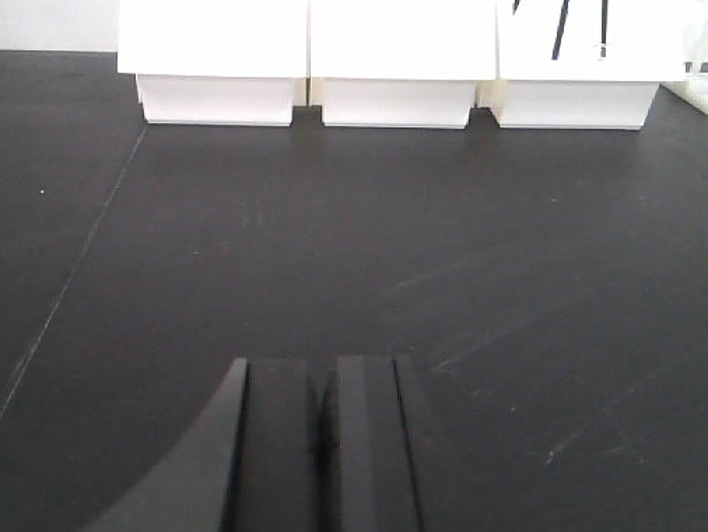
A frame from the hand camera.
Is the black benchtop located at [519, 277] less than 9 inches away from where the picture was taken? nope
What's the distance to the surface at [551, 412] from the camera position? Roughly is fine. 13 inches
How much depth separates the surface at [586, 483] from the surface at [546, 160]? Roughly is fine. 11 inches
